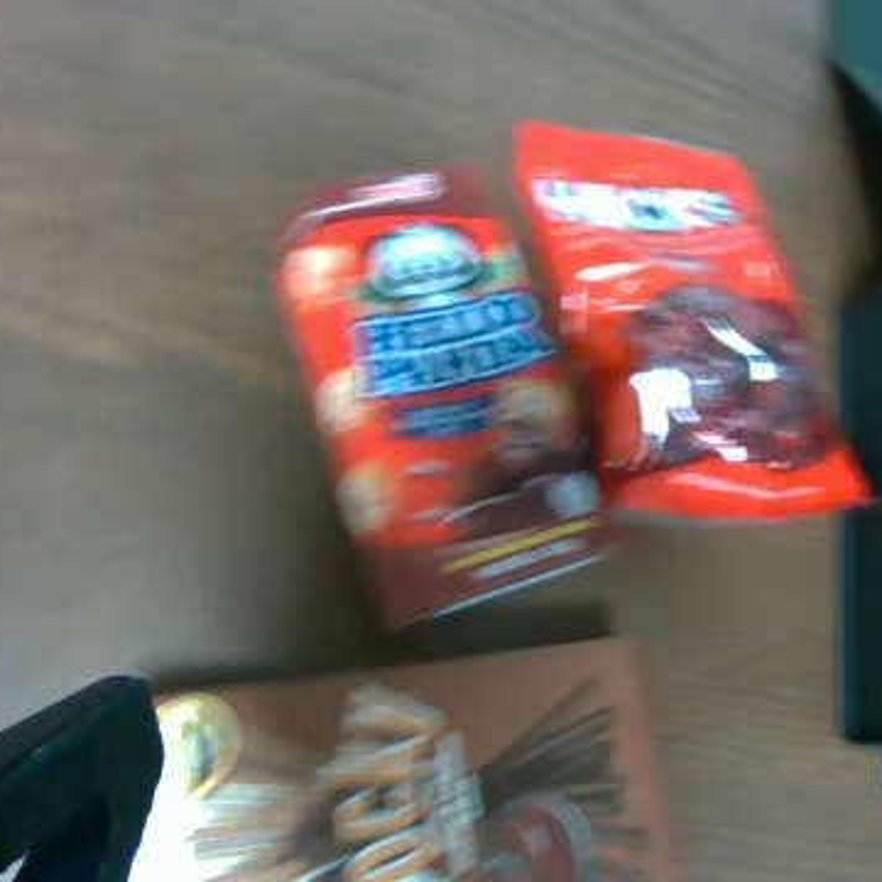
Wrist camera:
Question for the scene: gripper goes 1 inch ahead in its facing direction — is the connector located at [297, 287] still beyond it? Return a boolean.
no connector in view

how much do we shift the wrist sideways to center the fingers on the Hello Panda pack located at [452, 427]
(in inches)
left: 0.8

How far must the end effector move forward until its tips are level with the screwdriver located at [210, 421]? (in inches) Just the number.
not visible

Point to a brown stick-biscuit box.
[403, 772]

